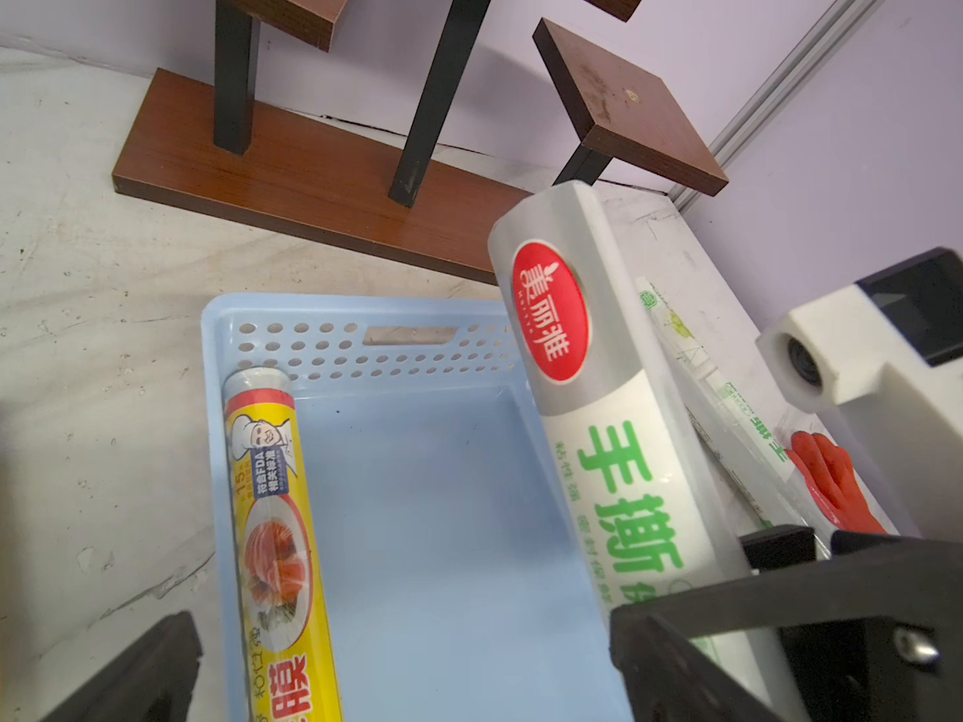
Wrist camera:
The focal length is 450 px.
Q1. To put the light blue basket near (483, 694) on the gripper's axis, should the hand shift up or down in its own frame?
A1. down

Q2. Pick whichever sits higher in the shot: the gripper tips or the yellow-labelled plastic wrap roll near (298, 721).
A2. the gripper tips

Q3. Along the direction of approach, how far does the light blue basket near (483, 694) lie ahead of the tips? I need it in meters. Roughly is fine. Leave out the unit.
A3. 0.09

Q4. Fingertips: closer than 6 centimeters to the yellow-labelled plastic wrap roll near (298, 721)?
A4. nope

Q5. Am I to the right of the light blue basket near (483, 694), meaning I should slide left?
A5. nope

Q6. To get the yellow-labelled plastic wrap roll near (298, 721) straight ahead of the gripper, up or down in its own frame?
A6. down

